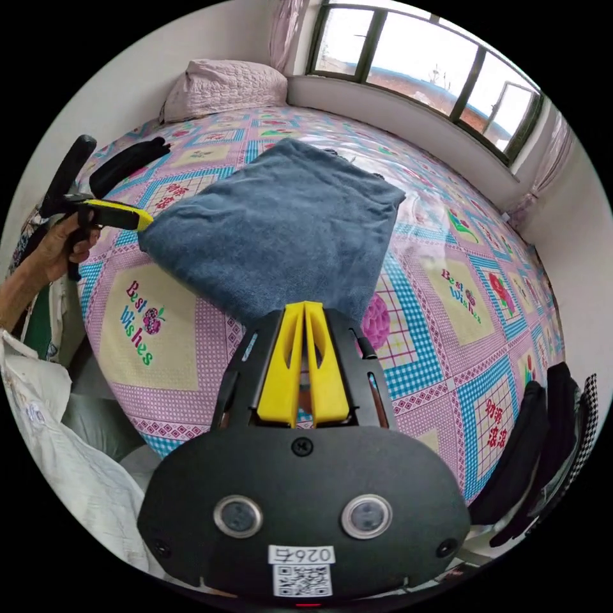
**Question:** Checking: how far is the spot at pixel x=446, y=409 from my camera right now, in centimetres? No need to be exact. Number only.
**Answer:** 20

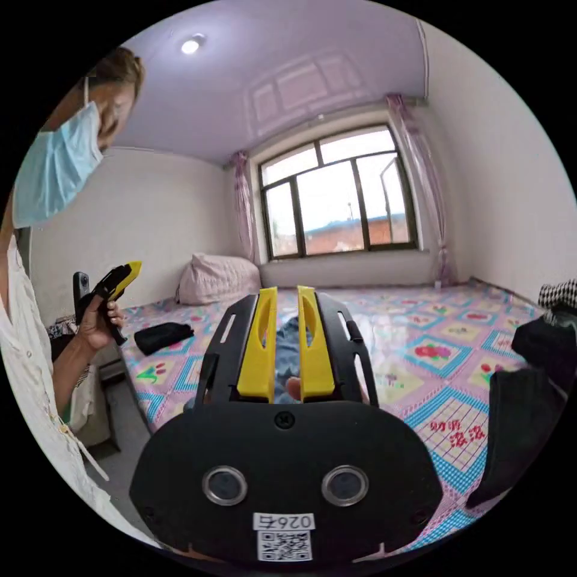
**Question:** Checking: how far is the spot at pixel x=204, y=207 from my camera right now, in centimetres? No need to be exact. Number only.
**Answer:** 221

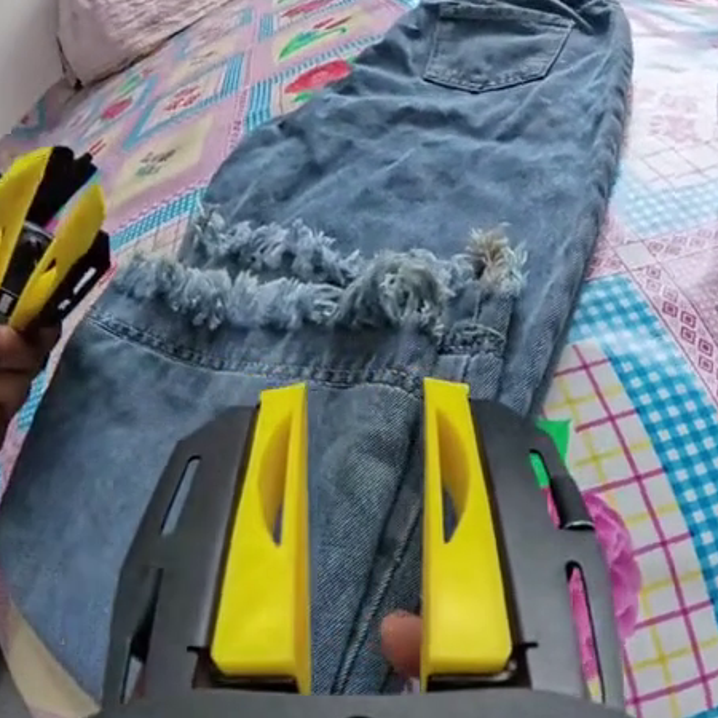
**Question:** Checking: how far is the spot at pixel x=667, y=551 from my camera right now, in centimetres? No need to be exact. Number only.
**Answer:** 16

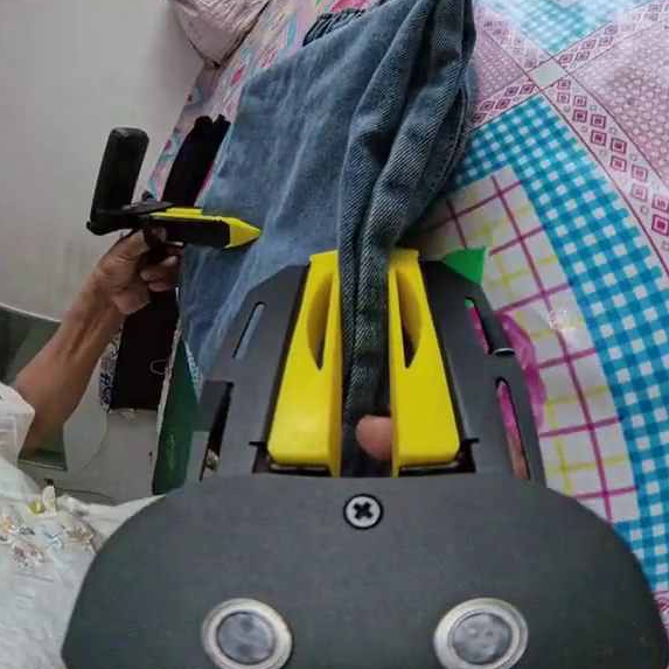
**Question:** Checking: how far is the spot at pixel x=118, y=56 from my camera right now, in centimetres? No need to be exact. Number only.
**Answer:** 125

